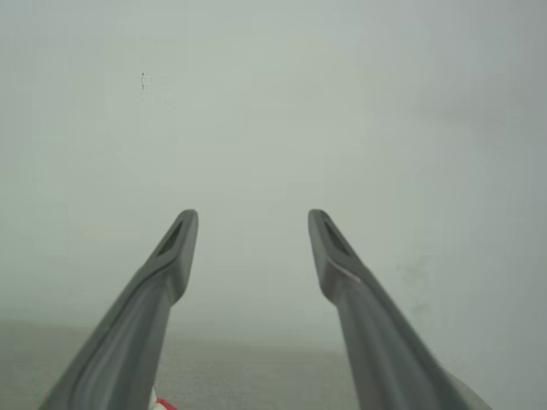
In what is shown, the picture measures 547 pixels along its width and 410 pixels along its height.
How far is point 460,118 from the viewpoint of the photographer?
626 millimetres

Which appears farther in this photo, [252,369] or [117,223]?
[117,223]

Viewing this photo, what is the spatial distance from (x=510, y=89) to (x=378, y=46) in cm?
30.3

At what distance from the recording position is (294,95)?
2.018ft

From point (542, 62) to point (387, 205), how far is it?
456mm

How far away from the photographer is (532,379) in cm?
69.9

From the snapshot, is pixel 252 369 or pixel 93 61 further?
pixel 93 61

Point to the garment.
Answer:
(164, 403)

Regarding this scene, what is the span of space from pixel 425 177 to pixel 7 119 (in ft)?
3.29

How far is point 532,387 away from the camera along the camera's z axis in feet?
2.30

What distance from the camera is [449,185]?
0.64 m

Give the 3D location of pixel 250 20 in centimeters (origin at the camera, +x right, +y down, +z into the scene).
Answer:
(-4.9, -40.5, 59.5)

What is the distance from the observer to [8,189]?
626 mm

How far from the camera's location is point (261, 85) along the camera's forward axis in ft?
2.01

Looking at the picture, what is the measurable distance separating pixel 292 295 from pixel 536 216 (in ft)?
1.91

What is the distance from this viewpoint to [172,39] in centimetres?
59.8

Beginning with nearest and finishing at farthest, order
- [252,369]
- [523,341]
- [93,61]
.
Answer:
[252,369]
[93,61]
[523,341]

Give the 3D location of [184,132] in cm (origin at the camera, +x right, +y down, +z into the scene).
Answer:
(-20.5, -16.7, 62.0)
